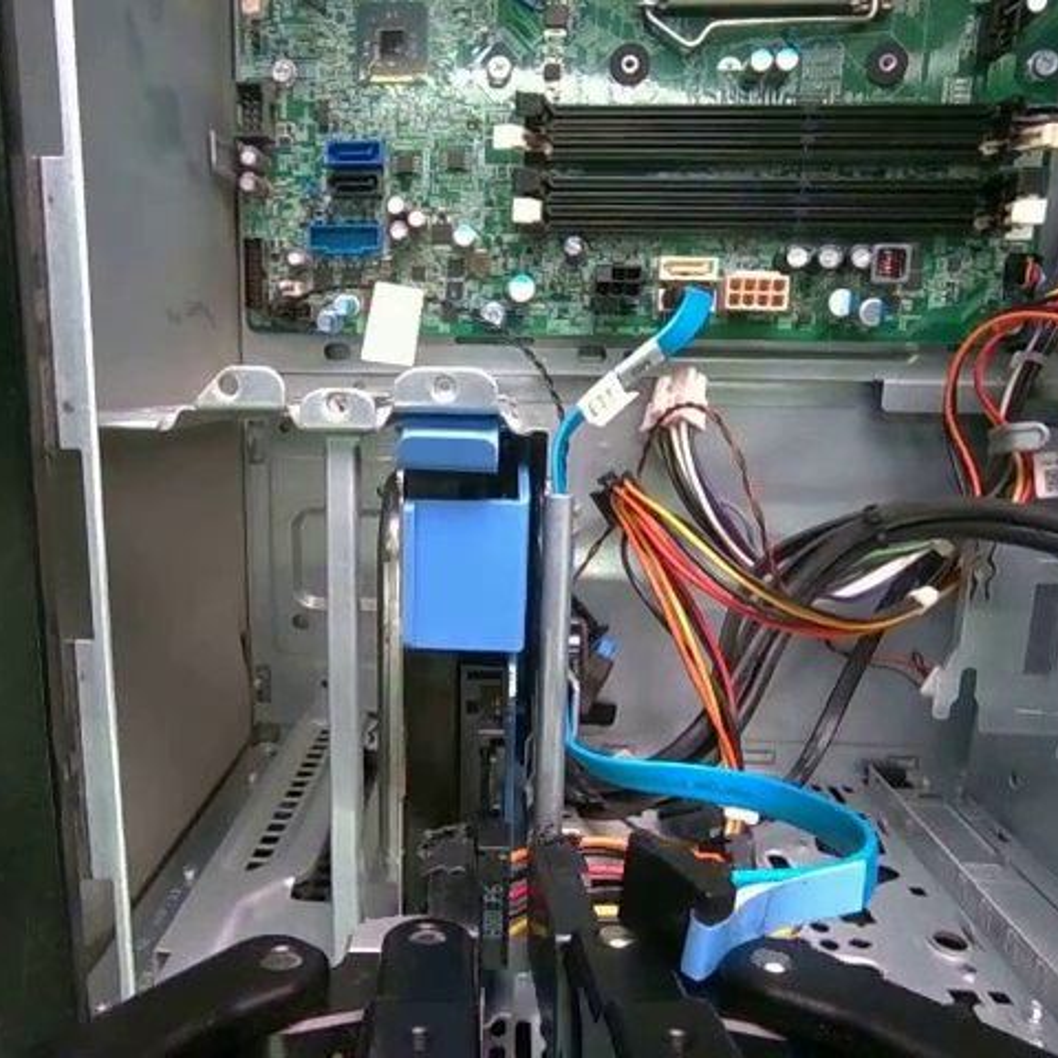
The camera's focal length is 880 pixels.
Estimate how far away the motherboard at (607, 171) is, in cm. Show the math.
Physical size ~ 23.6 cm
Opposite edges: (236, 171), (1045, 171)
Size in the image = 1045 - 236 = 809 px
Depth = focal length * physical size / size in the image = 880 * 23.6 / 809 = 25.7 cm
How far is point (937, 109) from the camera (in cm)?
25.4
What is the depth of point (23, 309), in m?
0.133
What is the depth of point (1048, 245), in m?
0.265
